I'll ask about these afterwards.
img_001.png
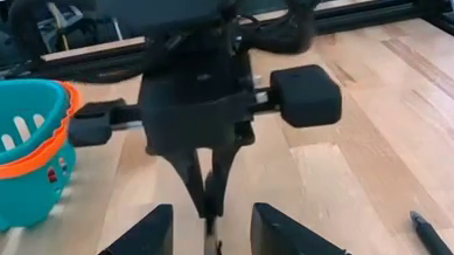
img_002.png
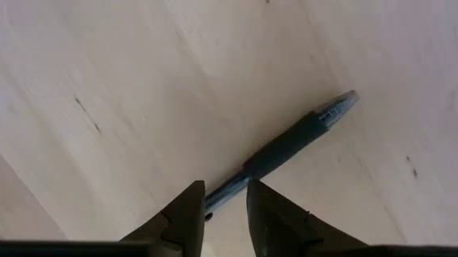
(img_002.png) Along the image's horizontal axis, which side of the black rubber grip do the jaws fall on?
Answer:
Left
